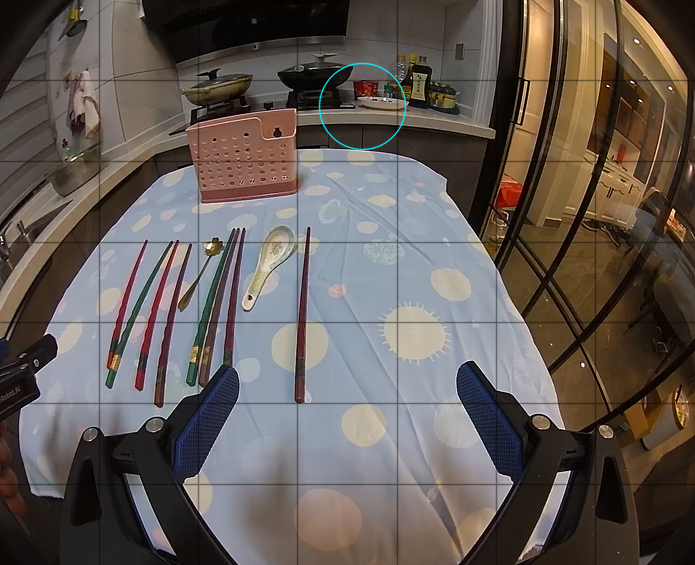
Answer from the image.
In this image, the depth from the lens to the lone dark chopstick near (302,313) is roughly 261 mm.
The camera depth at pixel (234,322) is 250 mm.
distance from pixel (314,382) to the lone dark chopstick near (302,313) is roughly 74 mm
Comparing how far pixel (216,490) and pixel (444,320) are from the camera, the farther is pixel (444,320).
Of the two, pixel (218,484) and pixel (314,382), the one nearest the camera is pixel (218,484).
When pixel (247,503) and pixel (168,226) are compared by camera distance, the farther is pixel (168,226).
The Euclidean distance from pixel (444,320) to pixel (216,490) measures 257 mm.
